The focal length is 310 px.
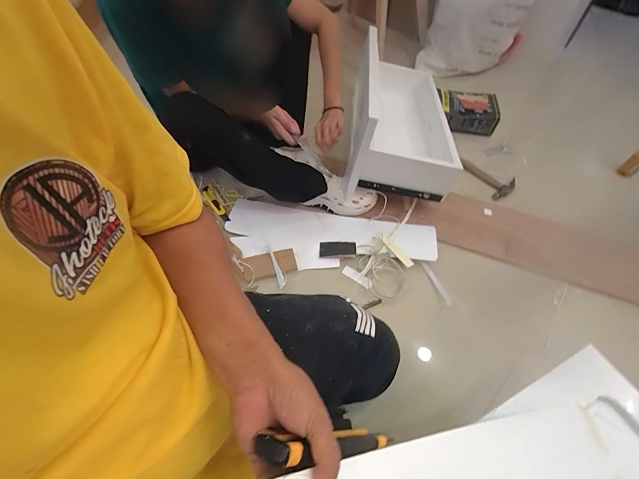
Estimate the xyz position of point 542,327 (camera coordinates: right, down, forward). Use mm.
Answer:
(548, 216, 754)

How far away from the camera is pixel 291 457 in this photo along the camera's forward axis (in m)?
0.251

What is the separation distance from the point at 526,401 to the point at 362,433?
22.8cm

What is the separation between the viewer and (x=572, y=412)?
39.1 cm

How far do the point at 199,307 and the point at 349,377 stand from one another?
0.300 m

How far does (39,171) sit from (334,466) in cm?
29.0

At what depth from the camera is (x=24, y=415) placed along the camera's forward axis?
17.3cm

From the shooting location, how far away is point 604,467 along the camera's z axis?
1.220 ft

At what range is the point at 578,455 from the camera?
14.63 inches

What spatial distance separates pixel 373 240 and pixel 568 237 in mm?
566

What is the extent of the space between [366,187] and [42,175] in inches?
30.01

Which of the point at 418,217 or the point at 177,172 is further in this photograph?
the point at 418,217

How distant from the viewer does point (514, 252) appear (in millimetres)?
864

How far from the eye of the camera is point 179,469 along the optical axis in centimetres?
27.8

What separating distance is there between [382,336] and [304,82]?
2.457 feet

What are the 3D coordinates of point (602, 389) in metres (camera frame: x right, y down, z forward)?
(0.378, 0.201, 0.410)

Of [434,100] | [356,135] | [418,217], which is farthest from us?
[434,100]

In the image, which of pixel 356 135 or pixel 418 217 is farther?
pixel 418 217

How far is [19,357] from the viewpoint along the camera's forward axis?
0.173m

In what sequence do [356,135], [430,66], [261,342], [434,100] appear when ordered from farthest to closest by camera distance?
[430,66] → [434,100] → [356,135] → [261,342]

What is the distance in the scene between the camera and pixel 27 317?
0.581 feet

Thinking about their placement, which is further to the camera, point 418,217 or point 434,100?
point 434,100

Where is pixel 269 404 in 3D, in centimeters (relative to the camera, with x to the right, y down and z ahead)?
(-4.3, 14.4, 26.8)
